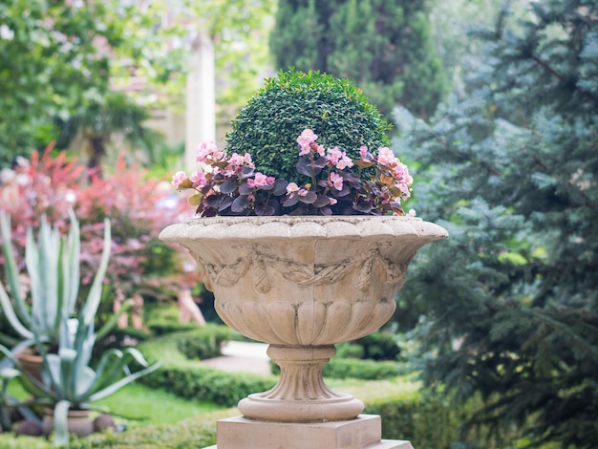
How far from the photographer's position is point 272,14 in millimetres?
17984

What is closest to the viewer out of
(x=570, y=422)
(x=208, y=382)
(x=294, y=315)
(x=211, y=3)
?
(x=294, y=315)

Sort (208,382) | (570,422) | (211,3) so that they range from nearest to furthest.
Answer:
1. (570,422)
2. (208,382)
3. (211,3)

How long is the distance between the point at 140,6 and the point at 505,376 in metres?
20.2

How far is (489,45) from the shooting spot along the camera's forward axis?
5.13 meters

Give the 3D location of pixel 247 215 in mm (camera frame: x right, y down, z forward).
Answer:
(-207, -37, 3174)

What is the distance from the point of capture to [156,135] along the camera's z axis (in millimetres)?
22438

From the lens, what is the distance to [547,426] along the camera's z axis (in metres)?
4.99

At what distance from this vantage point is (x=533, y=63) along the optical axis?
5125mm

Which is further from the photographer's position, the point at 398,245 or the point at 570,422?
the point at 570,422

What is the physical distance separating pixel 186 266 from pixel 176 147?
13880 millimetres

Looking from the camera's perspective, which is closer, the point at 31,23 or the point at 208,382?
the point at 208,382

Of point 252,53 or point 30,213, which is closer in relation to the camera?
point 30,213

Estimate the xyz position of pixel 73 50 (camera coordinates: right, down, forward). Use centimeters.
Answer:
(-301, -232, 1044)

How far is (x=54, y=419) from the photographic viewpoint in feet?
19.6

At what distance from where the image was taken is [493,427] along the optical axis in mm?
5137

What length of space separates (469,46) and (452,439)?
372 inches

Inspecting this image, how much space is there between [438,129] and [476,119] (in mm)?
373

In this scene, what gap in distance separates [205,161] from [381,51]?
7.97 meters

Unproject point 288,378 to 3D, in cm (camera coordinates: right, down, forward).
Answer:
(-4, 64, 325)

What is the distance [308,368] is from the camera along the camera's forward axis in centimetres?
324

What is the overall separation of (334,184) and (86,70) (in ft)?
31.1

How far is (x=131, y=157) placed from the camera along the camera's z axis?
22312 millimetres
